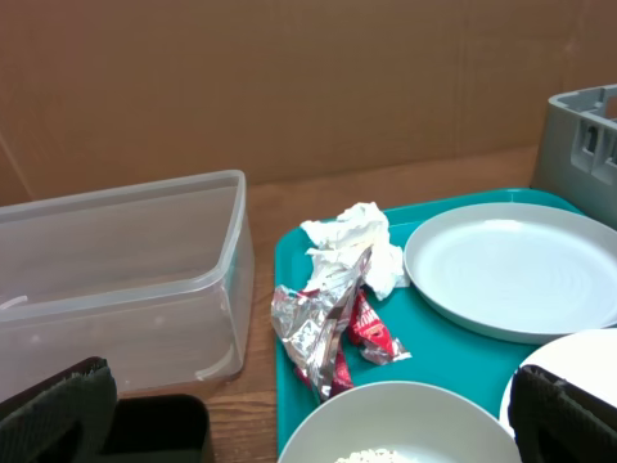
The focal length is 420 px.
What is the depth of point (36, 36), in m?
0.542
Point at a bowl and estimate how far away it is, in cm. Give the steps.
Position in the image: (405, 417)
Edge pixels: (302, 421), (498, 421)
Apparent span = 498 - 302 = 196 px
Real span: about 9.6 cm
Depth = focal length * real span / apparent span = 420 * 9.6 / 196 = 20.6 cm
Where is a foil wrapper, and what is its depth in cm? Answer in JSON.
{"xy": [310, 313], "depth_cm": 29.3}
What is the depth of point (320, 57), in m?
0.545
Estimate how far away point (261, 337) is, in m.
0.345
